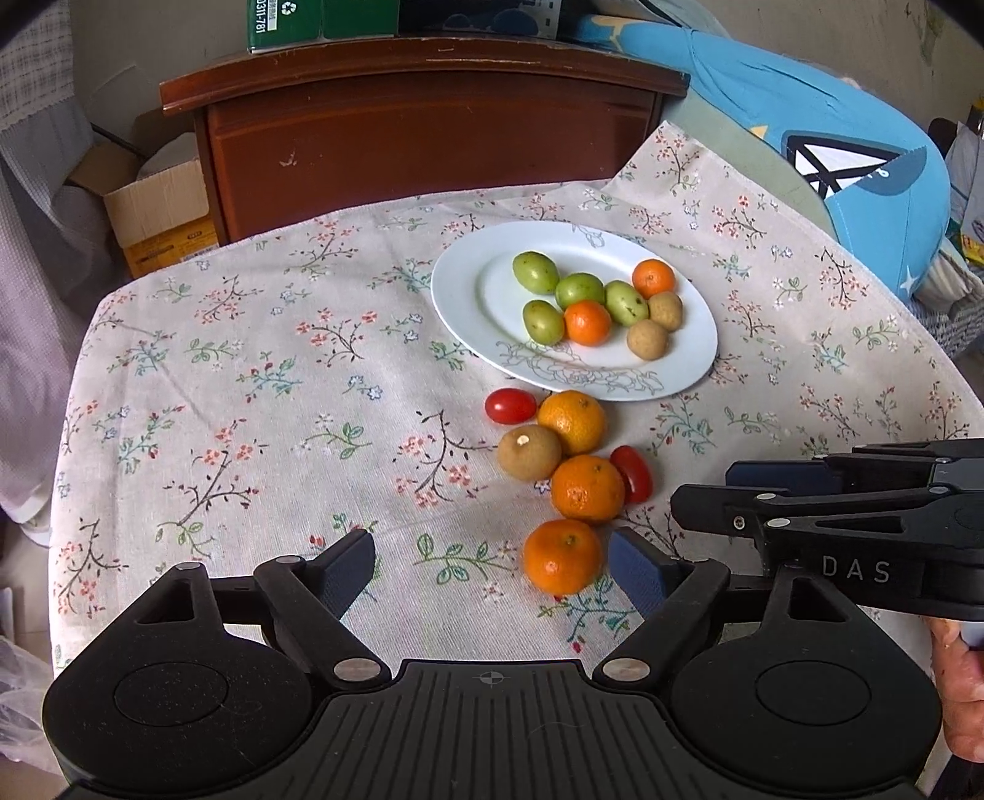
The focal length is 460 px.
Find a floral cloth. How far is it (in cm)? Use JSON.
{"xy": [268, 396], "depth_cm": 24.2}
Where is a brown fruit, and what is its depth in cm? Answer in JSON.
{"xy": [531, 451], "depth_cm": 20.7}
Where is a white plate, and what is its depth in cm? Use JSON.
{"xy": [480, 301], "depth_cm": 30.0}
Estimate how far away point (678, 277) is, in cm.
33.7
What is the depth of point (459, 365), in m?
0.27
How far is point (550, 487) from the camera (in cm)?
22.1
